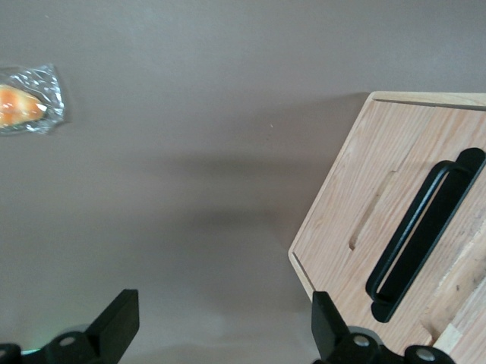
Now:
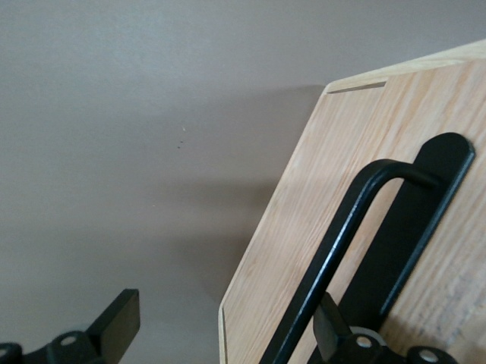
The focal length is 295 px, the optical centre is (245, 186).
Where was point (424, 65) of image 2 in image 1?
[452, 99]
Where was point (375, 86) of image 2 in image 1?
[417, 104]
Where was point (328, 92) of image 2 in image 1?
[374, 99]
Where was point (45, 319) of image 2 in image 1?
[168, 263]
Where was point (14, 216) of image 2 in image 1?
[153, 191]
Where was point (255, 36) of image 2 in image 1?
[324, 59]
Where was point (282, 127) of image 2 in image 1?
[338, 122]
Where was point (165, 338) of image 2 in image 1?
[248, 276]
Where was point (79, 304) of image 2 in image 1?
[192, 252]
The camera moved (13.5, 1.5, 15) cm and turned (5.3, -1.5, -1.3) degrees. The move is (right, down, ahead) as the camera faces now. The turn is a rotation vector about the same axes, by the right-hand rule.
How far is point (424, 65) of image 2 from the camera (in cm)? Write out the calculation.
Match in image 1: (452, 99)
Lens distortion: small
With the camera's turn undone = (452, 99) rotated by (-5.3, 1.5, 1.3) degrees = (461, 131)
Disparity in y = 131 − 65 = 66 px
Pixels from centre = 131 − 186 = -55 px
Depth = (focal length × move down − pixels from centre × move ahead) ÷ disparity = (295 × 1.5 − (-55) × 15) ÷ 66 = (442.5 − (-825)) ÷ 66 = 1267.5 ÷ 66 = 19.2 cm
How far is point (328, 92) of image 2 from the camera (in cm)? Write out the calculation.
Match in image 1: (374, 99)
Lens distortion: small
With the camera's turn undone = (374, 99) rotated by (-5.3, 1.5, 1.3) degrees = (382, 130)
Disparity in x = 382 − 328 = 54 px
Pixels from centre = 382 − 245 = 137 px
Depth = (focal length × move right − pixels from centre × move ahead) ÷ disparity = (295 × 13.5 − 137 × 15) ÷ 54 = (3982.5 − 2055) ÷ 54 = 1927.5 ÷ 54 = 35.7 cm
